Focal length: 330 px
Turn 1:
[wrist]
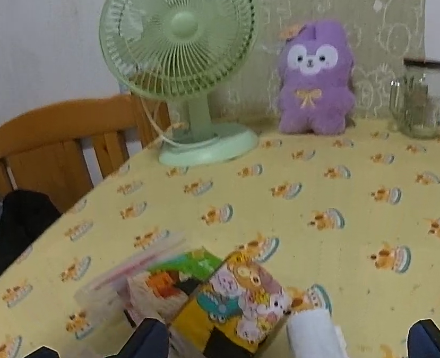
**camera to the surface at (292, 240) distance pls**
Depth: 28.9 centimetres.

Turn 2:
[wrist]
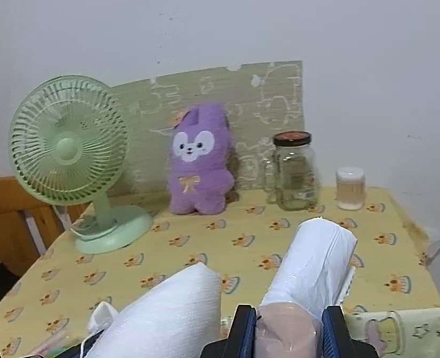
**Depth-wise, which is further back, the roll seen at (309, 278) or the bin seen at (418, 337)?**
The bin is deeper.

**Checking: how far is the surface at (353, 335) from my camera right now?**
It's 21.3 centimetres away.

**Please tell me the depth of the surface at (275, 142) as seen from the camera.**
Around 59.1 centimetres.

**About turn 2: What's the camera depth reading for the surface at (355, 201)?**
That's 58.1 centimetres.

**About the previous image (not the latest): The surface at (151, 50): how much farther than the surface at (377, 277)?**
Estimated 17.8 centimetres.

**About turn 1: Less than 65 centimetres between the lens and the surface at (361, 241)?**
yep

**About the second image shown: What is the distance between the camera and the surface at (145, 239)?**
Roughly 60.5 centimetres.

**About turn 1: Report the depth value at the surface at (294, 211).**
Roughly 33.4 centimetres from the viewpoint.

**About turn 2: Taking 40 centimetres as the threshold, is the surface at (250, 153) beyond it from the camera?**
yep

